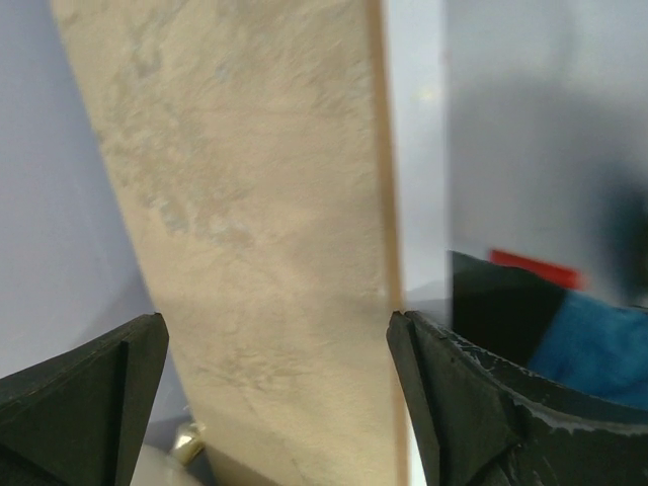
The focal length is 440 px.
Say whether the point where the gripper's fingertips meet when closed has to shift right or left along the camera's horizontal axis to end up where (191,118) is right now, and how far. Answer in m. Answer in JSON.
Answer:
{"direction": "left", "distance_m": 0.045}

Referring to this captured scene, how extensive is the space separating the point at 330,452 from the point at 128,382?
135 millimetres

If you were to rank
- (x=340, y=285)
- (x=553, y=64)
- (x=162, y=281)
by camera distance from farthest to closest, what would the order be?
(x=162, y=281)
(x=340, y=285)
(x=553, y=64)

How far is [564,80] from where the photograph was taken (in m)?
0.10

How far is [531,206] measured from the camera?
0.12 meters

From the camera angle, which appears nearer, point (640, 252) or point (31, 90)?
point (640, 252)

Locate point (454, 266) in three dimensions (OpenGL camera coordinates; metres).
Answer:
(0.039, -0.007, -0.132)

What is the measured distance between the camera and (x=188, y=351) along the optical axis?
0.27m

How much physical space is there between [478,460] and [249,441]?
0.21 m

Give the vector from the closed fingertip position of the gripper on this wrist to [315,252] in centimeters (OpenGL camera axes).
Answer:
(1.1, 2.3, -2.8)

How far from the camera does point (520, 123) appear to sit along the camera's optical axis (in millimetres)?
112

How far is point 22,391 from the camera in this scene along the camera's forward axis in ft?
0.25

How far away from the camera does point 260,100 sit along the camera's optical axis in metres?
0.17

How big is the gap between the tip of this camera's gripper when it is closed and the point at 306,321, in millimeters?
47

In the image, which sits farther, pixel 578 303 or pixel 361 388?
pixel 361 388

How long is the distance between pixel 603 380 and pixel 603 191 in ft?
0.16

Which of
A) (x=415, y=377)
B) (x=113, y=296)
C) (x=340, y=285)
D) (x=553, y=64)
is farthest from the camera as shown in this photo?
(x=113, y=296)

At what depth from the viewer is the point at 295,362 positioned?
0.21 metres

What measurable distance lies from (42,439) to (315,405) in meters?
0.15

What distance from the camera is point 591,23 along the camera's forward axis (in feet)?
0.32

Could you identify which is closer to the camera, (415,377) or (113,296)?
(415,377)

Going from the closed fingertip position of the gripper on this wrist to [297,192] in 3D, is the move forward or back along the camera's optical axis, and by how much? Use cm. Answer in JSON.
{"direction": "forward", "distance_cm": 2.3}

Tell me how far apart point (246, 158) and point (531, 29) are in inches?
4.44

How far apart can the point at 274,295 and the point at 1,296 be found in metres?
0.19

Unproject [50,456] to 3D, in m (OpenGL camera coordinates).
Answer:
(-0.052, -0.040, -0.079)

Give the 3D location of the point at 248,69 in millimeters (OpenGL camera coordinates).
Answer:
(-29, 66, -163)

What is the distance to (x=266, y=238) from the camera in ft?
0.62
